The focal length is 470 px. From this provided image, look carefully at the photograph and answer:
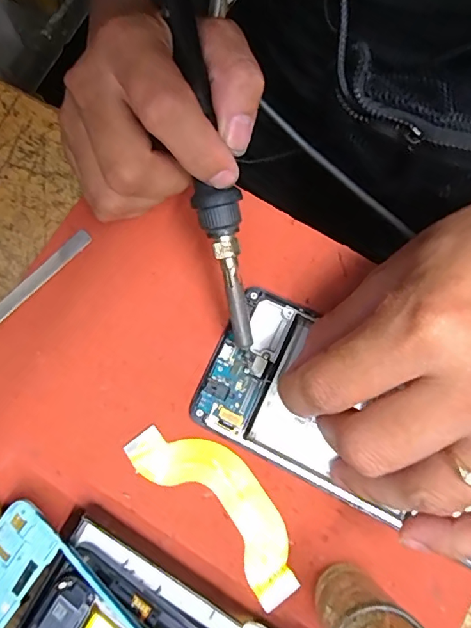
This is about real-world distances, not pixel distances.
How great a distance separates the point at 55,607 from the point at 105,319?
0.123 meters

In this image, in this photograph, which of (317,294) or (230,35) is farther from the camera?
(317,294)

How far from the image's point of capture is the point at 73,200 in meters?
0.252

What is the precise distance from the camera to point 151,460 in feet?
0.765

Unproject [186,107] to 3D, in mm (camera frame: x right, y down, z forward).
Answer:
(-19, -78, 167)

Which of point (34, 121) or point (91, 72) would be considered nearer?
point (91, 72)

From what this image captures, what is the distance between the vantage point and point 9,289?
0.808 ft

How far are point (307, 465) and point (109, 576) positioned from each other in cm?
10.0

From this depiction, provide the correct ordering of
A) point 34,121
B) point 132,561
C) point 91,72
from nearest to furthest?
point 91,72 → point 132,561 → point 34,121

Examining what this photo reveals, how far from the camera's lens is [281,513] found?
0.233 metres

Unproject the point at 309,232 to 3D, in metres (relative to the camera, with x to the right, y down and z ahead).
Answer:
(0.038, -0.044, 0.248)

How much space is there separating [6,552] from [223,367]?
0.124 m

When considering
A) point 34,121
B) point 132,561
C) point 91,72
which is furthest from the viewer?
point 34,121

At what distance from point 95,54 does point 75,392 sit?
15.9 centimetres

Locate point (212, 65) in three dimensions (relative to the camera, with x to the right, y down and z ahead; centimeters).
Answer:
(-1.0, -10.9, 19.3)

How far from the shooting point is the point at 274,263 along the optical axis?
246 millimetres

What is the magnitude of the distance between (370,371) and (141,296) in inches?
4.81

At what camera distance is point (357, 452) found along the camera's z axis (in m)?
0.174

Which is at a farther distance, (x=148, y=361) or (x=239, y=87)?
(x=148, y=361)

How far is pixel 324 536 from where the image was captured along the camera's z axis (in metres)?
0.231

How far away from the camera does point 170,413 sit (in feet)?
0.772

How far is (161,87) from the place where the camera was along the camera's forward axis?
16.2cm
